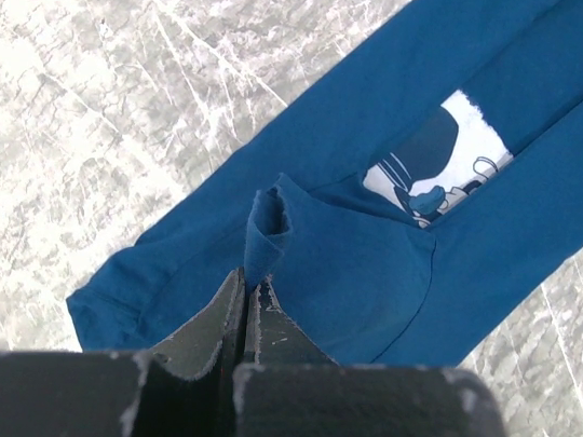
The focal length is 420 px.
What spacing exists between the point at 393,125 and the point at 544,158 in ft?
0.429

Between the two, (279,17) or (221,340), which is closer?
(221,340)

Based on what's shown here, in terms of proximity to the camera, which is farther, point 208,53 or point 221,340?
point 208,53

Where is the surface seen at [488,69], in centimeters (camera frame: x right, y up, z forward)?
(16.2, 12.2, 35.9)

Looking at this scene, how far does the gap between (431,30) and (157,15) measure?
0.220 meters

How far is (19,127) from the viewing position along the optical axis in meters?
0.309

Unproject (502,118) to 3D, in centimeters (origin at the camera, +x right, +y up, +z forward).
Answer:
(17.3, 8.2, 35.7)

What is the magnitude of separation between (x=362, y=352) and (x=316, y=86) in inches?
8.11

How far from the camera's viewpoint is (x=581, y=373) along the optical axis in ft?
1.146

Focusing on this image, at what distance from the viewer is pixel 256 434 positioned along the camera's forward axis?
30 millimetres

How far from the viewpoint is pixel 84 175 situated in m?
0.312

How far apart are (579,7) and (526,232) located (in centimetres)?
20.1

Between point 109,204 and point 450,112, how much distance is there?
0.918ft

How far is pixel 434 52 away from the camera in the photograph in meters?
0.350

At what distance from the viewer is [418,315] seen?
32.5cm

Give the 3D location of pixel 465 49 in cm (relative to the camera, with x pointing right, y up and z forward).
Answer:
(14.1, 13.7, 35.2)

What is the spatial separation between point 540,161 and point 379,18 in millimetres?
176

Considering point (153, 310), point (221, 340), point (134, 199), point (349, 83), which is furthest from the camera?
point (349, 83)

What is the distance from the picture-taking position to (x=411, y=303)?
318 millimetres

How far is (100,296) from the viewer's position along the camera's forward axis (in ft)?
0.921

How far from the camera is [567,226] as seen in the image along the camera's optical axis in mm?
354

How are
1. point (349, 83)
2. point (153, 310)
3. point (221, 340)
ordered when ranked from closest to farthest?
1. point (221, 340)
2. point (153, 310)
3. point (349, 83)

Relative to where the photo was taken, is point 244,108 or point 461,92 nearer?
point 244,108
